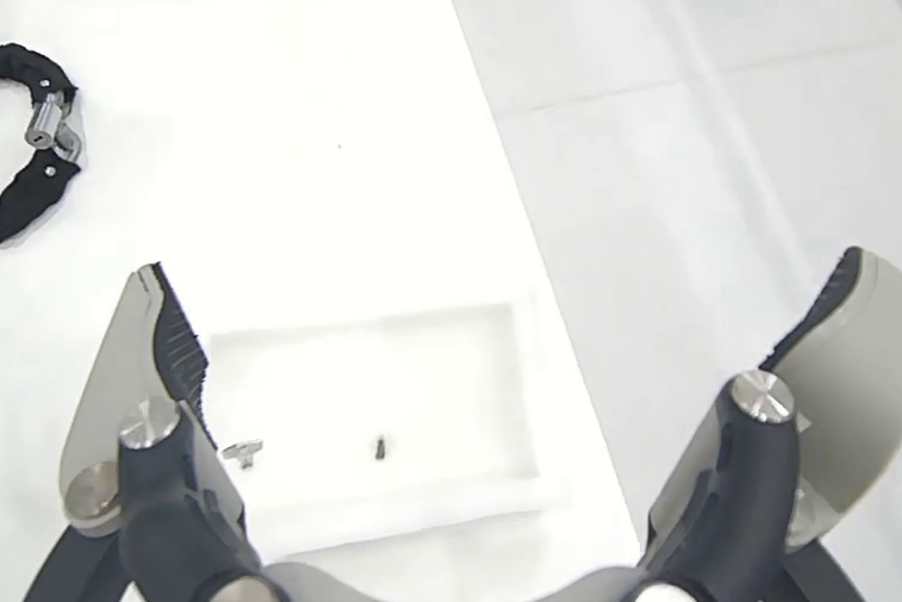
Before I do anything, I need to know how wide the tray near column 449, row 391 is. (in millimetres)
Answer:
approx. 190 mm
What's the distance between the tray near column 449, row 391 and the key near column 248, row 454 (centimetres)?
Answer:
approx. 14.4 cm
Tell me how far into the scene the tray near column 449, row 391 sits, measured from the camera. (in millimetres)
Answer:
approx. 420 mm
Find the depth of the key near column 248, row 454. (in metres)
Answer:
approx. 0.391 m
